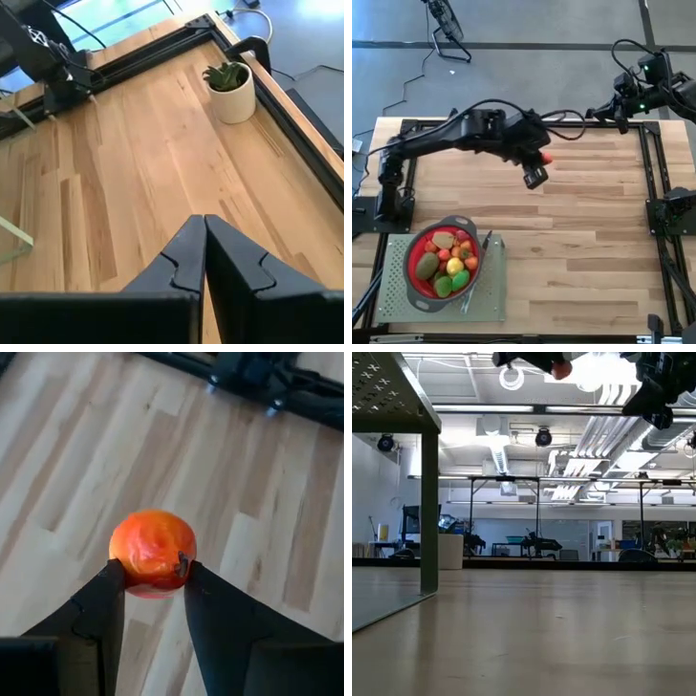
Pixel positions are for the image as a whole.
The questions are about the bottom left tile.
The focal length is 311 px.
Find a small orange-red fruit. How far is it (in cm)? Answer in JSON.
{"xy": [153, 552], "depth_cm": 9.9}
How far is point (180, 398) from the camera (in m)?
0.495
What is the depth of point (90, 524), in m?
0.426
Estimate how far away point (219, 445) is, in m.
0.476
